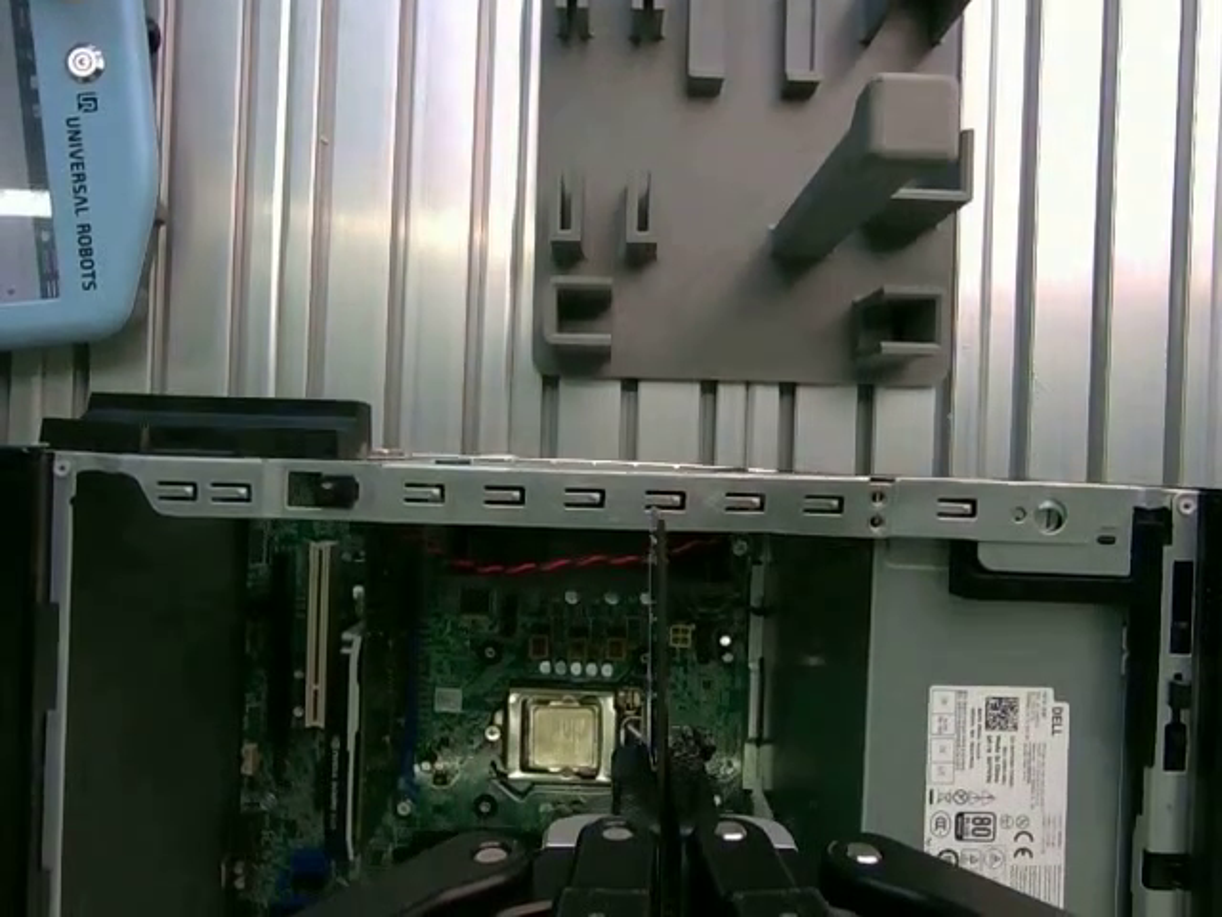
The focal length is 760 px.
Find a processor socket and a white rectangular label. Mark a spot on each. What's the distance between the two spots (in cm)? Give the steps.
Processor socket: at (562, 730), depth ≈ 35.9 cm
White rectangular label: at (999, 740), depth ≈ 22.4 cm
Gap across the image ≈ 14.5 cm
Depth gap = 35.9 - 22.4 = 13.5 cm
Distance = sqrt(gap across the image^2 + depth gap^2) = sqrt(14.5^2 + 13.5^2) = 19.8 cm
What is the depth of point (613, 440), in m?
0.38
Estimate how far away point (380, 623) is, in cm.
30.8
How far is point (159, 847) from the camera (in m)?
0.28
